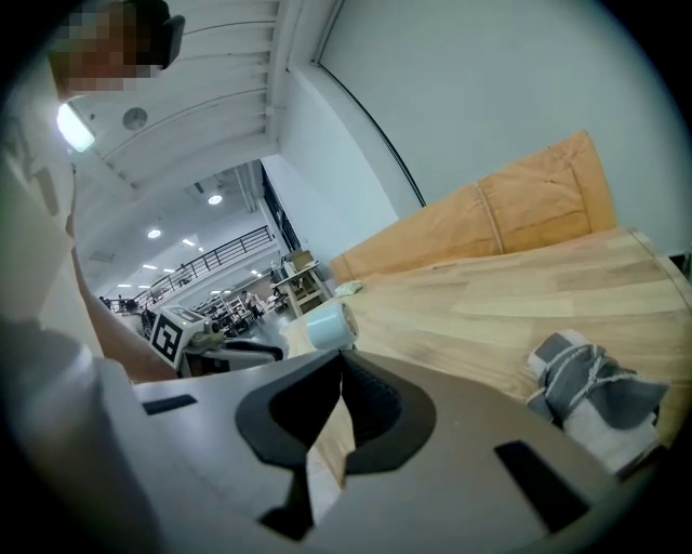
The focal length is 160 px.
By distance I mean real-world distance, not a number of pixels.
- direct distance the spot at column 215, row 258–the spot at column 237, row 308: 2.2 metres
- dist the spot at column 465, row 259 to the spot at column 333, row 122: 1.1 metres
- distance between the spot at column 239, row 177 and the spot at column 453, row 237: 6.1 metres
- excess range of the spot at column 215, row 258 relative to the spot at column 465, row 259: 4.6 metres
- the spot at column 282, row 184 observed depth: 2.3 metres
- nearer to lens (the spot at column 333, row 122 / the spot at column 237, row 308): the spot at column 333, row 122
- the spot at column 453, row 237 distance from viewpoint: 0.6 metres
